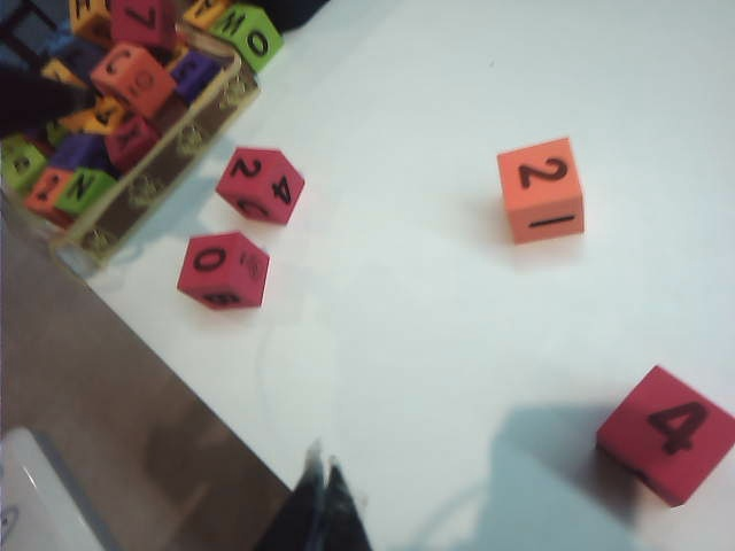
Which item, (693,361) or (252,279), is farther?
(252,279)

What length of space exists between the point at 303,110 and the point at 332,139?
0.200ft

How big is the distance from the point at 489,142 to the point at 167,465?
1.182 meters

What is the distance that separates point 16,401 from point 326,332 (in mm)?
1568

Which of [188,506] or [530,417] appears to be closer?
[530,417]

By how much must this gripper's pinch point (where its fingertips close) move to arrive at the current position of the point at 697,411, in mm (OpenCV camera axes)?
(175, 33, 173)

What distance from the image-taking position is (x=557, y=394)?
1.124 ft

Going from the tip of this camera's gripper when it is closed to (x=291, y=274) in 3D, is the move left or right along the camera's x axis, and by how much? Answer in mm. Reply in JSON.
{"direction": "left", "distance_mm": 65}

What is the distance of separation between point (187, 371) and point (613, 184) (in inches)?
14.97

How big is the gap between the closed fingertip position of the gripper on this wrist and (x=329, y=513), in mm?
15

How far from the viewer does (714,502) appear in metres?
0.289

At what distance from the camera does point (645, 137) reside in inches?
15.78

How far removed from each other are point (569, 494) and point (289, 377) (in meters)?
0.218

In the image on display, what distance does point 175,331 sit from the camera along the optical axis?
0.483 meters

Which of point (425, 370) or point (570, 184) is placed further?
point (425, 370)

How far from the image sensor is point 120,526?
4.127ft

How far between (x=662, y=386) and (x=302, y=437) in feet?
0.801

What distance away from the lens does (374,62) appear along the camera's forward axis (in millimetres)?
549

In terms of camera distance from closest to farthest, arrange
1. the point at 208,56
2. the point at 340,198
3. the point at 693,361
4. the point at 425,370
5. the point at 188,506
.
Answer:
the point at 693,361, the point at 425,370, the point at 340,198, the point at 208,56, the point at 188,506

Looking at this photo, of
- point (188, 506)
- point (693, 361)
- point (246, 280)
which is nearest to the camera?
point (693, 361)

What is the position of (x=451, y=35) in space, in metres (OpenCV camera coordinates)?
(0.078, -0.239, 0.525)

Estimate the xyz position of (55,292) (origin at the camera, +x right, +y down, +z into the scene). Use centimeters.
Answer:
(-104.0, 6.0, 171.4)

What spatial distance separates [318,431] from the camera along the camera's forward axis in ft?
1.280

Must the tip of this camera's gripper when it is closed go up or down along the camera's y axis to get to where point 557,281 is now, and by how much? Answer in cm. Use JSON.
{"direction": "up", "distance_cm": 3.1}

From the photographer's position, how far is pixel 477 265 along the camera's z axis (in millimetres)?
404

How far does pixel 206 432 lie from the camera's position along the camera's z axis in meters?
1.284

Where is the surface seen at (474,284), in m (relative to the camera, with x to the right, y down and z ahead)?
(0.077, 0.008, 0.398)
